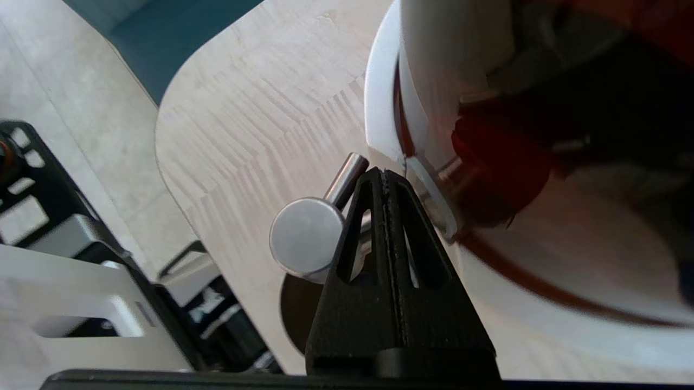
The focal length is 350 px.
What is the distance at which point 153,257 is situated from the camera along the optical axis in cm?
125.8

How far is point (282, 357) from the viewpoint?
361 mm

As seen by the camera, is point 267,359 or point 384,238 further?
point 267,359

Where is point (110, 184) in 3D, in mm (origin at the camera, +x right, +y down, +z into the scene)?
(-940, -51, 1372)

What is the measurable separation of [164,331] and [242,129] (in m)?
0.278

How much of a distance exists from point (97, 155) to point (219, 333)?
996 millimetres

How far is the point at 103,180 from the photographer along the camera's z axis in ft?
4.540

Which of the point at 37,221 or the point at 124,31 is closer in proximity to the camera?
the point at 37,221

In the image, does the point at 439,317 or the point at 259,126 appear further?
the point at 259,126

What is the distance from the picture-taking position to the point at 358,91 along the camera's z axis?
430 mm

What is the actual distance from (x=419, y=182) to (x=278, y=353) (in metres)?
0.300

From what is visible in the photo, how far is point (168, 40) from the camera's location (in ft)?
2.981

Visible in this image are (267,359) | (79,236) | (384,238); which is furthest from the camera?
(267,359)

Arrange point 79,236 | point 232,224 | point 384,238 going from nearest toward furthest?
1. point 384,238
2. point 232,224
3. point 79,236

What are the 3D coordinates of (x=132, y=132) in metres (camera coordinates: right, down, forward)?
(-0.880, -0.264, 1.410)

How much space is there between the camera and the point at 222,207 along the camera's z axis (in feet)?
1.360

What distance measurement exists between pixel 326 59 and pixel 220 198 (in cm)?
22.1

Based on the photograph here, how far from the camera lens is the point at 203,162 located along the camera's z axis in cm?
43.5

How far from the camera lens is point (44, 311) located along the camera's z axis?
1.025 feet

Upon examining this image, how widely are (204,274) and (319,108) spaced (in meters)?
0.696

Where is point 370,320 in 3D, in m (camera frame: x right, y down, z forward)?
(0.005, 0.026, 0.074)

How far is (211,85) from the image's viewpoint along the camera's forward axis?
0.463 metres

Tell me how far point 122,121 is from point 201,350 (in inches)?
51.14
